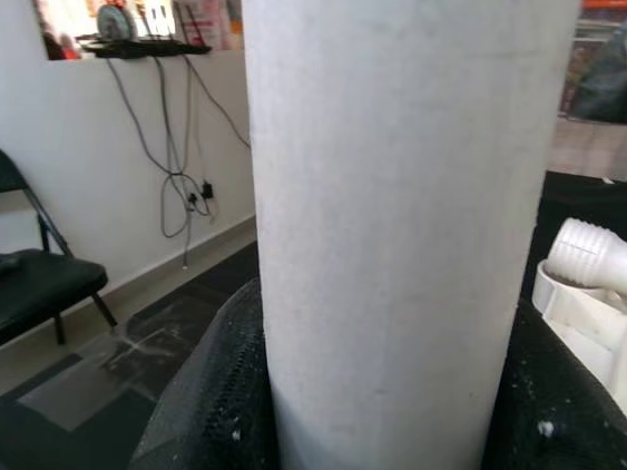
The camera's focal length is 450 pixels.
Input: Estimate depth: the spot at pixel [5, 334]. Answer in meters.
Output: 0.933 m
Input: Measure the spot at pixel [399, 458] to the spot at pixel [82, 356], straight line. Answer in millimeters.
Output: 369 mm
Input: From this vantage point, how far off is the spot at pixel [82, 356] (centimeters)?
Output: 36.4 cm
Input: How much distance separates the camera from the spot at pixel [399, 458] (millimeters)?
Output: 59 mm
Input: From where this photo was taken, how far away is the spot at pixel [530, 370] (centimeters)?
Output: 6.3 cm
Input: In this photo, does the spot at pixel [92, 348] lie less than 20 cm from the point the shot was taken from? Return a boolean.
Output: false
